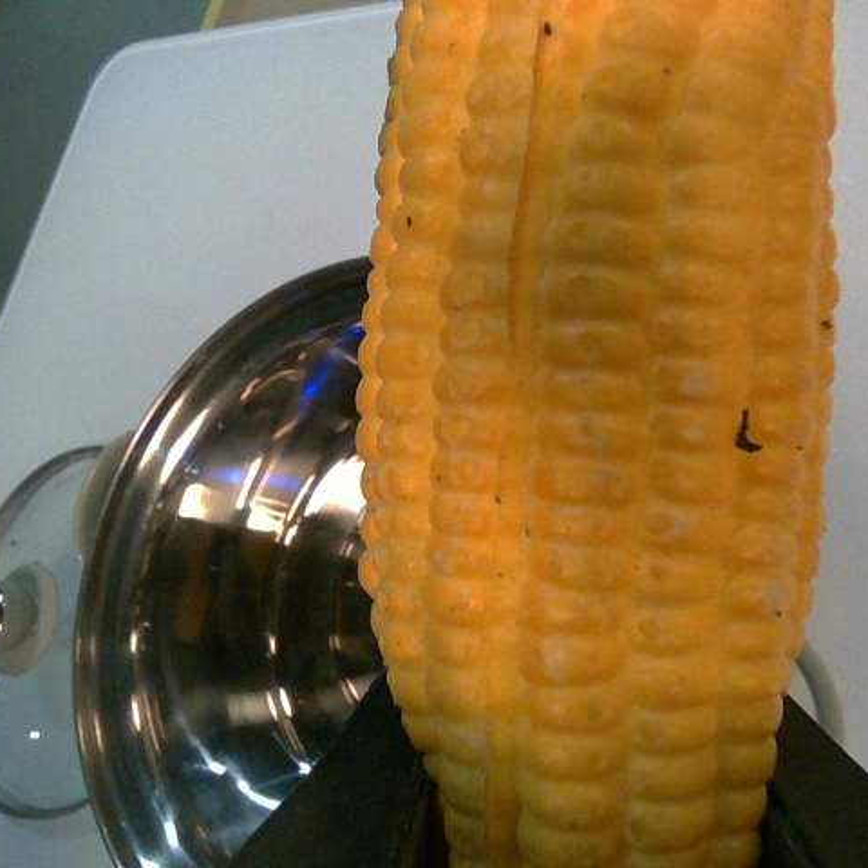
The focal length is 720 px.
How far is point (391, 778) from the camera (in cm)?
6.2
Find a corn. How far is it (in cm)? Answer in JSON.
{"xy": [595, 405], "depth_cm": 6.2}
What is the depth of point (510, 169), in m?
0.063
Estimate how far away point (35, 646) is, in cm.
43.4
